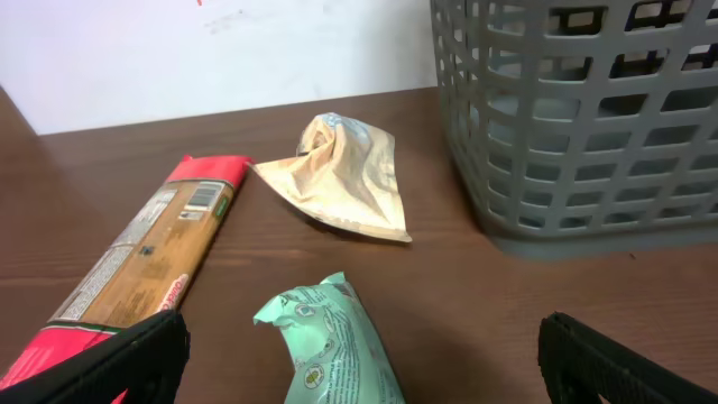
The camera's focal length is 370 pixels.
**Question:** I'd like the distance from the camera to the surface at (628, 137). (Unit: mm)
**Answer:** Approximately 215 mm.

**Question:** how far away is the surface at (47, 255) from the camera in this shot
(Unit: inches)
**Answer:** I'd say 14.8 in.

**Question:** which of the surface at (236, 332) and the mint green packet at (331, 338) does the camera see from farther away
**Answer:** That's the surface at (236, 332).

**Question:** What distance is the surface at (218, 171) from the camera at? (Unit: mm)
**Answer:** Around 414 mm.

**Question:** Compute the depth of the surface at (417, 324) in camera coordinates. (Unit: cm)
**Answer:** It's about 26.9 cm away.

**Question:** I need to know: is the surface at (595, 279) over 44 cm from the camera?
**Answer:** no

